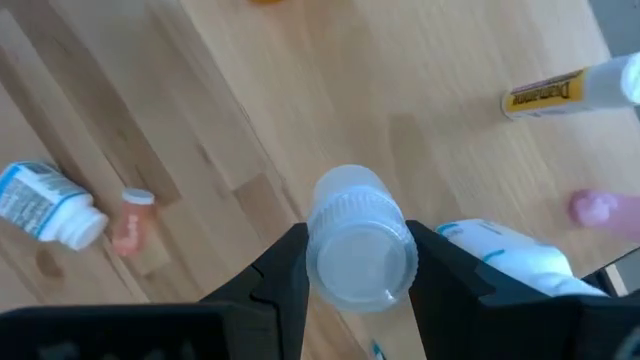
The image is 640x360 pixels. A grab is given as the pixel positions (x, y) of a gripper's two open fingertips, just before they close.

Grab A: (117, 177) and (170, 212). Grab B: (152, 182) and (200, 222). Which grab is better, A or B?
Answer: A

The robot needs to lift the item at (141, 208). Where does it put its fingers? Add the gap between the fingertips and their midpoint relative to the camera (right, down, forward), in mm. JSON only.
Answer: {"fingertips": [[113, 182], [170, 212]], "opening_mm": 61, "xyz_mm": [-180, 17, 316]}

